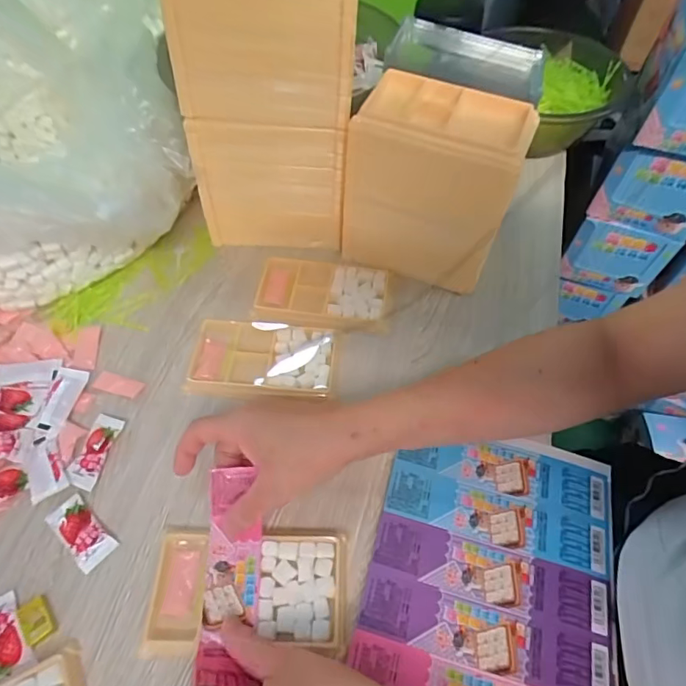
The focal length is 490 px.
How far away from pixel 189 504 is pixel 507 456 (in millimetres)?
256

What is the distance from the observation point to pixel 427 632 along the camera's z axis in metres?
0.33

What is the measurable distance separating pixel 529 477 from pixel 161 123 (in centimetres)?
43.5

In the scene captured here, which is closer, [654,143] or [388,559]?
[388,559]

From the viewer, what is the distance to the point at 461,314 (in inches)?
19.18

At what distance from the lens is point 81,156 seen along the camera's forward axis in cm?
45.2

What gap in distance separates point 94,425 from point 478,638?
33.5 cm

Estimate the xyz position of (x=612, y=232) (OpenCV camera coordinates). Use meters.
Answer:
(0.425, -0.174, 0.773)

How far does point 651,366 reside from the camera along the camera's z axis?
340mm

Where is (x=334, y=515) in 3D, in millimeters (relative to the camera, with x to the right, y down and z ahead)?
(-6, 132, 377)

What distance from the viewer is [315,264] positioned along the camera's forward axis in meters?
0.51

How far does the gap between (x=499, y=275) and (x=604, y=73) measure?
363mm

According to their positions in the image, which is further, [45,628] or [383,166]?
[383,166]

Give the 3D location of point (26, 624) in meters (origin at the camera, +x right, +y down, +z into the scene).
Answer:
(-0.211, 0.188, 0.327)

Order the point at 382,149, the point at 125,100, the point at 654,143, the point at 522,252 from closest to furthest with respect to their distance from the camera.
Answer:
the point at 382,149 → the point at 125,100 → the point at 522,252 → the point at 654,143

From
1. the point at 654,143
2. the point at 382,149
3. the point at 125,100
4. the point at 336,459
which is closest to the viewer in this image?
the point at 336,459

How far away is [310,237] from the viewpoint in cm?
52.6

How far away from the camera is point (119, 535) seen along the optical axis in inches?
14.35

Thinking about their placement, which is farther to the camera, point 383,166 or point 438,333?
point 438,333

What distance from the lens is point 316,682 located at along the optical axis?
26.0 cm

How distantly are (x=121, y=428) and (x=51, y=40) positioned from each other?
0.36 meters

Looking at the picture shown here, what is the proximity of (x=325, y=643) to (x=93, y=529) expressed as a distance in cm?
18.6

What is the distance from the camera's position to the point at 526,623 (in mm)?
334
